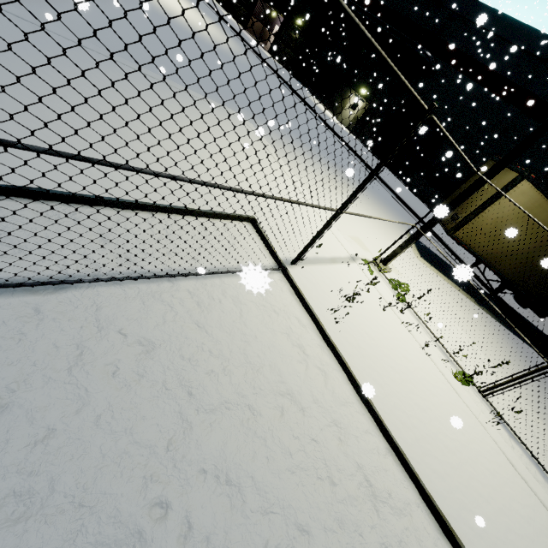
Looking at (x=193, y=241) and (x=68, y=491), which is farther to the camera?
(x=193, y=241)

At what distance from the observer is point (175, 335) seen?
9.76 feet

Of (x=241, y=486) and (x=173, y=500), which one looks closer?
(x=173, y=500)

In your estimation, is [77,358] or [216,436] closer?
[77,358]

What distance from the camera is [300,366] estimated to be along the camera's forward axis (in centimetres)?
366

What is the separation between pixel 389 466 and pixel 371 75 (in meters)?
30.0

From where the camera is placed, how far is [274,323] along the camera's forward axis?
3918 millimetres

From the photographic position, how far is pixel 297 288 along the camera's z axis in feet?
15.1

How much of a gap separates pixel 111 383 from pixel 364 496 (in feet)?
9.43

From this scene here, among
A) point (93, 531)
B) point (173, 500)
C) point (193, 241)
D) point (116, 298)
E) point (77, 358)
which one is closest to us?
point (93, 531)

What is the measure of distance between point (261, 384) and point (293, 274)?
2.06 metres

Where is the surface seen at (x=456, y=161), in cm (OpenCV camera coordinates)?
(1346, -829, 2017)

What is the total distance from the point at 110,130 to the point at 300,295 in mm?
4124

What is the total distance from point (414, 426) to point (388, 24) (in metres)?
29.9

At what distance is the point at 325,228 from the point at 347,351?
6.41 ft

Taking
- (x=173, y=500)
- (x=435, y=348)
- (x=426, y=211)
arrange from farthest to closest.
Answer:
1. (x=426, y=211)
2. (x=435, y=348)
3. (x=173, y=500)

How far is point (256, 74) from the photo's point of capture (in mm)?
18047

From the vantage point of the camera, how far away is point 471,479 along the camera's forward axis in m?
3.88

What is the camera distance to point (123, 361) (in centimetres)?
252

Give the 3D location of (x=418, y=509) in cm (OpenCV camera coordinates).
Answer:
(172, 280, 326)

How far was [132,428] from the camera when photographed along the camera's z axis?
224cm

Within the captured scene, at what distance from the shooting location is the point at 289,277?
4715mm

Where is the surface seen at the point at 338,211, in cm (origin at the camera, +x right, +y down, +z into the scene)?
(97, -95, 412)
